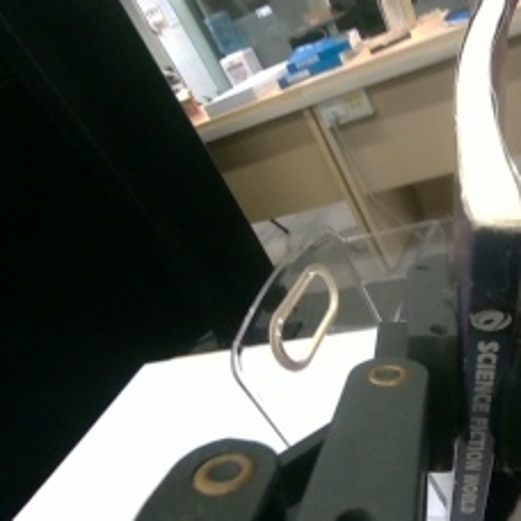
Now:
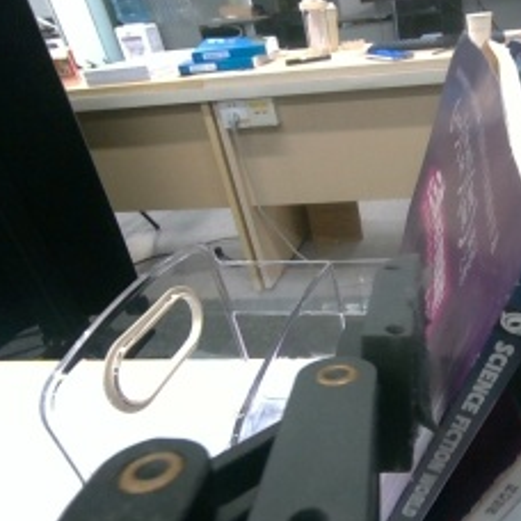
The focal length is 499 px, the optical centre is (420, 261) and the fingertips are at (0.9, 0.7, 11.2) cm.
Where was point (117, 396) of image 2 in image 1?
[284, 358]
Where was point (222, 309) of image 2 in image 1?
[352, 280]
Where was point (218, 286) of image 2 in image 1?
[346, 263]
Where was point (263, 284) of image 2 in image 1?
[387, 265]
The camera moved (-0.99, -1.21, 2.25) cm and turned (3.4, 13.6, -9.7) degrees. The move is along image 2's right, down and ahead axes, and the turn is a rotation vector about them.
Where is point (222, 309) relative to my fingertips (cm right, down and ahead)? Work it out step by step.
Match in image 1: (352, 280)
Lens distortion: small
Corrected for the turn = (352, 280) rotated by (-3.4, -13.6, 9.7) degrees = (220, 289)
Disparity in y = 289 - 309 = -20 px
Pixels from centre = 289 - 261 = 28 px
Depth = (focal length × move down - pixels from centre × move ahead) / disparity = (499 × (-1.21) - 28 × 2.25) / (-20) = (-603.79 - 63) / (-20) = -666.79 / (-20) = 33.3 cm
Right of the camera = (x - centre x) × depth / focal length = (222 - 420) × 33.3 / 499 = -13.2 cm
Down from the camera = (y - centre y) × depth / focal length = (309 - 261) × 33.3 / 499 = 3.2 cm
Offset = (right, down, depth) - fingertips = (-13.2, 3.2, 33.3) - (0.9, 0.7, 11.2) = (-14.1, 2.5, 22.1) cm
Would the fingertips close on that exact spot? no
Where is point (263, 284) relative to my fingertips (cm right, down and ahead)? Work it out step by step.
Match in image 1: (387, 265)
Lens distortion: small
Corrected for the turn = (387, 265) rotated by (-3.4, -13.6, 9.7) degrees = (261, 279)
Disparity in y = 279 - 284 = -5 px, too small to triangulate
Depth by eye ≈ 32.5 cm
Right of the camera = (x - centre x) × depth / focal length = (263 - 420) × 32.5 / 499 = -10.2 cm
Down from the camera = (y - centre y) × depth / focal length = (284 - 261) × 32.5 / 499 = 1.5 cm
Offset = (right, down, depth) - fingertips = (-10.2, 1.5, 32.5) - (0.9, 0.7, 11.2) = (-11.1, 0.8, 21.3) cm
Would the fingertips close on that exact spot? no
